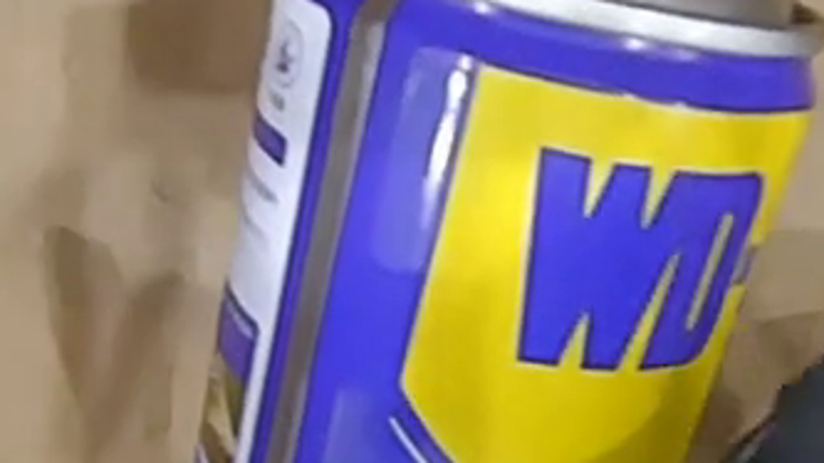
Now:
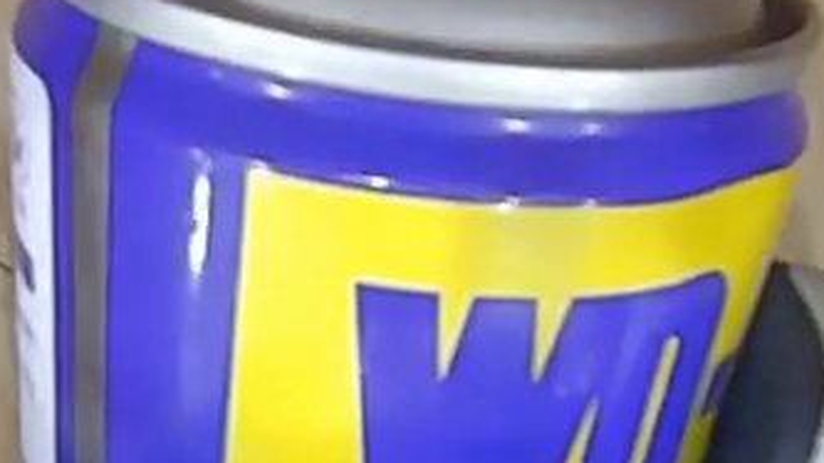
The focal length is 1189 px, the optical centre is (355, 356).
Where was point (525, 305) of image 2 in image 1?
[644, 172]
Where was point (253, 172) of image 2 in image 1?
[482, 67]
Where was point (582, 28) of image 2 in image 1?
out of view
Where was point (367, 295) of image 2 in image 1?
[546, 156]
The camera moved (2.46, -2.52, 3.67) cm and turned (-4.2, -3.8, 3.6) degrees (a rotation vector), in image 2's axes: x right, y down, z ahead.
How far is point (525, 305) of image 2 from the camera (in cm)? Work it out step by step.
Match in image 1: (644, 172)
Lens distortion: small
With the camera's turn undone = (644, 172) rotated by (4.2, 3.8, -3.6) degrees = (719, 56)
Shift in y = 56 - 305 = -249 px
Pixels from centre = 56 - 356 = -300 px
Depth = (focal length * move down - pixels from centre * move ahead) / shift = (1189 * (-2.52) - (-300) * 3.67) / (-249) = (-2996.28 - (-1101)) / (-249) = -1895.28 / (-249) = 7.6 cm
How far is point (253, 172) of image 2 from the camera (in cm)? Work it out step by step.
Match in image 1: (482, 67)
Lens distortion: small
With the camera's turn undone = (482, 67) rotated by (4.2, 3.8, -3.6) degrees = (544, -40)
Shift in x = 544 - 253 = 291 px
Pixels from centre = 544 - 355 = 189 px
Depth = (focal length * move right - pixels from centre * move ahead) / shift = (1189 * 2.46 - 189 * 3.67) / 291 = (2924.94 - 693.63) / 291 = 2231.31 / 291 = 7.7 cm
